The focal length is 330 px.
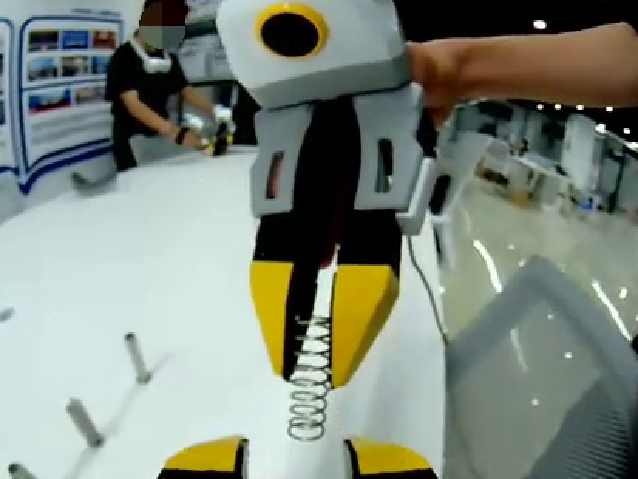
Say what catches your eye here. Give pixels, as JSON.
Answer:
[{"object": "spring", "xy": [314, 373]}]

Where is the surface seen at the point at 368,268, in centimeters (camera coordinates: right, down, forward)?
(1.8, 1.0, 11.5)

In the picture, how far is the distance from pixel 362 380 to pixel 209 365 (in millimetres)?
160

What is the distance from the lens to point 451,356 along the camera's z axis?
13.86 inches

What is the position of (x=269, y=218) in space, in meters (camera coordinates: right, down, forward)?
(-0.021, -0.009, 0.140)

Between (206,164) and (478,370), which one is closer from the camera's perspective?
(478,370)

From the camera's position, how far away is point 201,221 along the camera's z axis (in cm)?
67.5

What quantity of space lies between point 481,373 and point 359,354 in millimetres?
274

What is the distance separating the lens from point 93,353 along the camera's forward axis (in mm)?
291

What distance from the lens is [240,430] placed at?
0.239 meters

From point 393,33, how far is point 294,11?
0.040m

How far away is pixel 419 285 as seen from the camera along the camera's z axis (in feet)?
1.645

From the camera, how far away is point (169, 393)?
0.263 meters

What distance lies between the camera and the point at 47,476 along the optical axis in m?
0.144

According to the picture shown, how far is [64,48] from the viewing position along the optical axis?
147.6 centimetres

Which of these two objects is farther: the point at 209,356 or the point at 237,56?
the point at 209,356

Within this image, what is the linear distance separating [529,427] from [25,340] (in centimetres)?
58.5

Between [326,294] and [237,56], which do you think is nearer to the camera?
[237,56]
